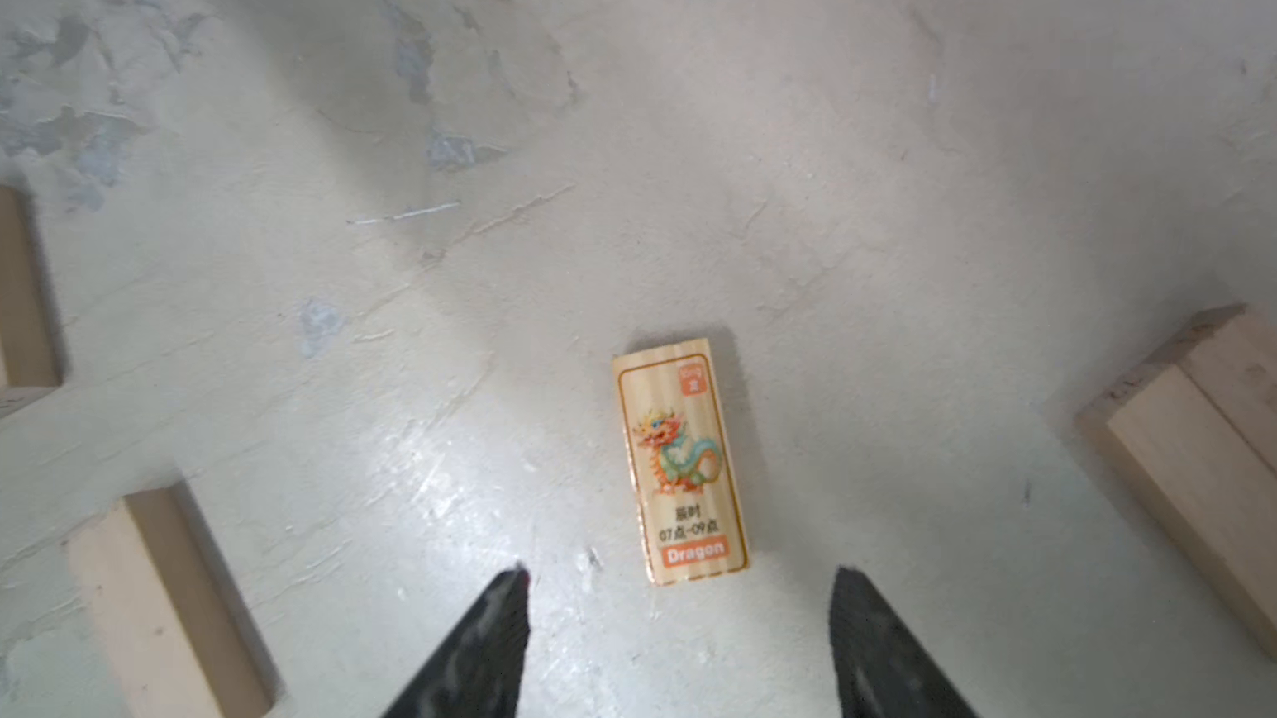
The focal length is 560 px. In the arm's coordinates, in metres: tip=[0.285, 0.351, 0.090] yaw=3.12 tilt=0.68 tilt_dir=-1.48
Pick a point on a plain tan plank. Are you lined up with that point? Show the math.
Plain tan plank: at (1265, 553)
Spot straight below the gripper: (694, 537)
Gap right in the image ≈ 0.144 m
Gap up in the image ≈ -0.003 m
Image right, in the arm's axes = (cos(yaw), sin(yaw)) = (cos(3.12), sin(3.12)) = (-1.000, 0.022)
Image up, in the arm's axes = (-sin(yaw), cos(yaw)) = (-0.022, -1.000)
Move = gap right × image right + gap up × image up = 0.144 × (-1.000, 0.022) + (-0.003) × (-0.022, -1.000) = (-0.144, 0.006) m
New position = tip + move = (0.285, 0.351) + (-0.144, 0.006) = (0.141, 0.357) m
Distance to move = √((-0.144)² + 0.006²) = 0.144 m
Lined up (within 0.02 m)? 0.144 ≥ 0.02, so no
